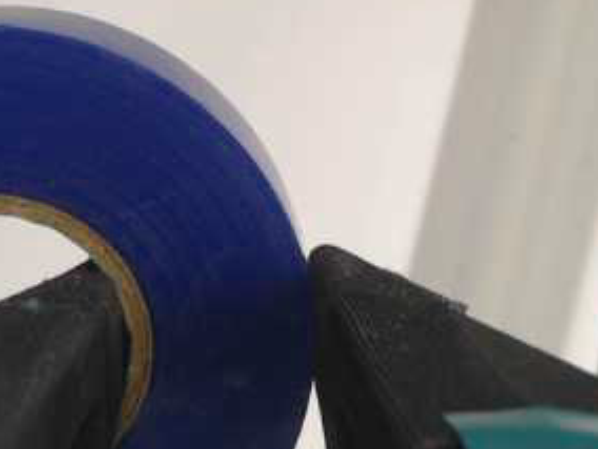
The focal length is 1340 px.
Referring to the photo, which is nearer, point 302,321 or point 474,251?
point 302,321

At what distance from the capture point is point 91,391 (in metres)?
0.134

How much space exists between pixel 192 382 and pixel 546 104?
19.5 centimetres

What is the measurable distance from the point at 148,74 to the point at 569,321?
0.582ft

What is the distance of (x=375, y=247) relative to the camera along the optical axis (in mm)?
332

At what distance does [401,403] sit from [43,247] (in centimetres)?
22.0

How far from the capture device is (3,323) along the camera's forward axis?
13.0 cm

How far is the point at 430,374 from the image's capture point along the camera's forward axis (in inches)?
4.60

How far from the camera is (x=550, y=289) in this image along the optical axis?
1.002 feet

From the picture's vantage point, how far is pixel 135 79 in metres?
0.139

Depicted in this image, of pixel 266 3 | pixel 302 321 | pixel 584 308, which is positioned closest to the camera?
pixel 302 321

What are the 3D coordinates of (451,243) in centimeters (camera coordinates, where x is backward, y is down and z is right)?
(-33.3, 0.5, 3.7)

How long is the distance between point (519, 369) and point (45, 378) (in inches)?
1.60

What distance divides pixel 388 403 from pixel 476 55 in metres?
0.229

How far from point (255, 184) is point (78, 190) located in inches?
0.75

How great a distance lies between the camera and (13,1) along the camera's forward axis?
0.328 metres

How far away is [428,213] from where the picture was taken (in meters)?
0.332

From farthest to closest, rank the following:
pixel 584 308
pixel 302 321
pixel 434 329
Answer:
pixel 584 308
pixel 302 321
pixel 434 329

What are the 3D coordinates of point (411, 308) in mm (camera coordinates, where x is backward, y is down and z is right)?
(-140, 9, 12)

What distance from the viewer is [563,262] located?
0.303 meters

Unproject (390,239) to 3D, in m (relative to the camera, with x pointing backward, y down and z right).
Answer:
(-0.332, 0.004, 0.022)

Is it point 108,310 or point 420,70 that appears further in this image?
point 420,70

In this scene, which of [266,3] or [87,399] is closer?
[87,399]
